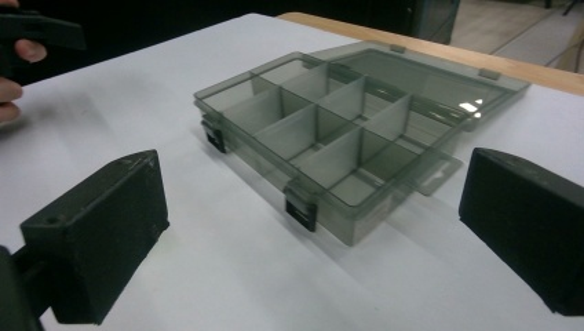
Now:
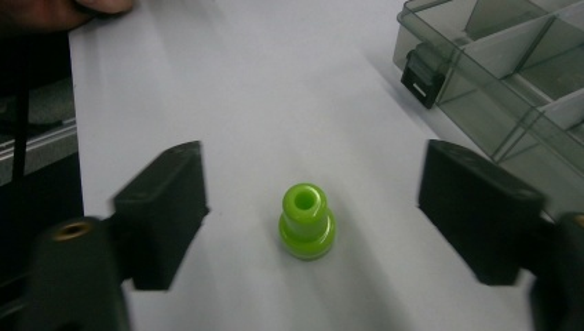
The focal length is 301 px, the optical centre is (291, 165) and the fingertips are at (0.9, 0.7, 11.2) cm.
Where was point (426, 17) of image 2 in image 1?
[208, 101]
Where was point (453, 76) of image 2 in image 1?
[228, 132]
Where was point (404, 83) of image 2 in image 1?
[209, 141]
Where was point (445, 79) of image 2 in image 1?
[222, 133]
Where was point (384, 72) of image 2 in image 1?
[201, 138]
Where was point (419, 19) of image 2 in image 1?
[203, 103]
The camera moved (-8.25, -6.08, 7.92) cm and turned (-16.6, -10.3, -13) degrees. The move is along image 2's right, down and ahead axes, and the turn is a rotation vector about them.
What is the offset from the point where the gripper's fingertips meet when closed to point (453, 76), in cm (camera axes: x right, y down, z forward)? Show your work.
Same point in image 1: (228, 132)
Lens distortion: small
Corrected for the turn = (228, 132) rotated by (16.6, 10.3, 13) degrees = (300, 32)
Disparity in x = 300 - 453 = -153 px
Pixels from centre = 300 - 291 = 9 px
Depth = (focal length * move right - pixels from centre * move ahead) / disparity = (301 * (-8.25) - 9 * 7.92) / (-153) = (-2483.25 - 71.28) / (-153) = -2554.53 / (-153) = 16.7 cm
Right of the camera = (x - centre x) * depth / focal length = (453 - 291) * 16.7 / 301 = 9.0 cm
Down from the camera = (y - centre y) * depth / focal length = (76 - 165) * 16.7 / 301 = -4.9 cm
From the fingertips = (right, down, depth) - fingertips = (9.0, -4.9, 16.7) - (0.9, 0.7, 11.2) = (8.1, -5.6, 5.5) cm
Between the fingers? no
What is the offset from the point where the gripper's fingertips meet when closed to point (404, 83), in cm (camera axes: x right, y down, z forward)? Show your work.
Same point in image 1: (209, 141)
Lens distortion: small
Corrected for the turn = (209, 141) rotated by (16.6, 10.3, 13) degrees = (279, 38)
Disparity in x = 279 - 404 = -125 px
Pixels from centre = 279 - 291 = -12 px
Depth = (focal length * move right - pixels from centre * move ahead) / disparity = (301 * (-8.25) - (-12) * 7.92) / (-125) = (-2483.25 - (-95.04)) / (-125) = -2388.21 / (-125) = 19.1 cm
Right of the camera = (x - centre x) * depth / focal length = (404 - 291) * 19.1 / 301 = 7.2 cm
Down from the camera = (y - centre y) * depth / focal length = (83 - 165) * 19.1 / 301 = -5.2 cm
From the fingertips = (right, down, depth) - fingertips = (7.2, -5.2, 19.1) - (0.9, 0.7, 11.2) = (6.3, -5.9, 7.9) cm
Between the fingers? no
